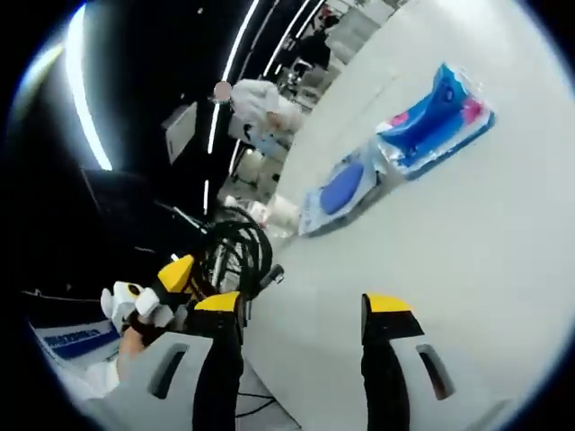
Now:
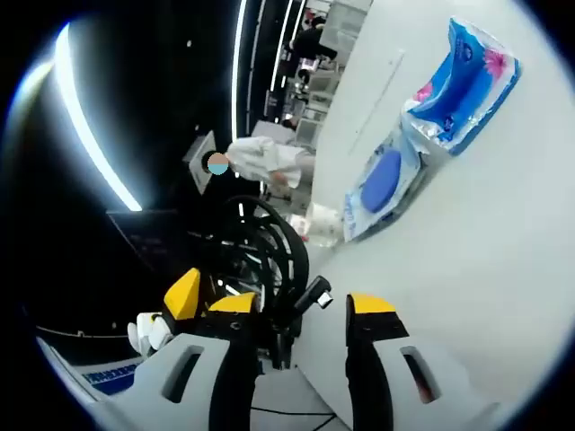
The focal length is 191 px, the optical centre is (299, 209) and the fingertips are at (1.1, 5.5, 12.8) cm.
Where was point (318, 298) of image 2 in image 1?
[269, 284]
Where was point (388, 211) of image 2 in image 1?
[341, 215]
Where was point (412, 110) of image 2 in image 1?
[382, 133]
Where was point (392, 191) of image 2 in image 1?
[348, 198]
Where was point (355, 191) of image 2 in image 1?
[316, 192]
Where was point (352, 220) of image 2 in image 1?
[308, 217]
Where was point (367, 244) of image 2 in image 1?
[318, 240]
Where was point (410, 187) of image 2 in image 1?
[364, 198]
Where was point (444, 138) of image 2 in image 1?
[403, 164]
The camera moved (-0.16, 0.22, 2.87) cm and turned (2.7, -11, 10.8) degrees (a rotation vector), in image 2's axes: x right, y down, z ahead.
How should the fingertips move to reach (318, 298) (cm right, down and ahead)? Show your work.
Match in image 1: (269, 284)
Lens distortion: too large to triangulate
Depth: about 11.7 cm
Right of the camera: about 1.3 cm
Down from the camera: about 6.0 cm
Offset = (right, down, depth) - fingertips = (1.3, 6.0, 11.7) - (1.1, 5.5, 12.8) = (0.2, 0.5, -1.1) cm
Between the fingers? yes
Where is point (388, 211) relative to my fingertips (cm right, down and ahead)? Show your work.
Match in image 1: (341, 215)
Lens distortion: small
Without the rotation = (341, 215) rotated by (-2.7, 11, -10.8) degrees = (383, 213)
Shift in x = 383 - 388 = -5 px, too small to triangulate
Depth: about 21.9 cm
Right of the camera: about 11.1 cm
Down from the camera: about 0.3 cm
Offset = (right, down, depth) - fingertips = (11.1, 0.3, 21.9) - (1.1, 5.5, 12.8) = (10.0, -5.2, 9.1) cm
Between the fingers? no
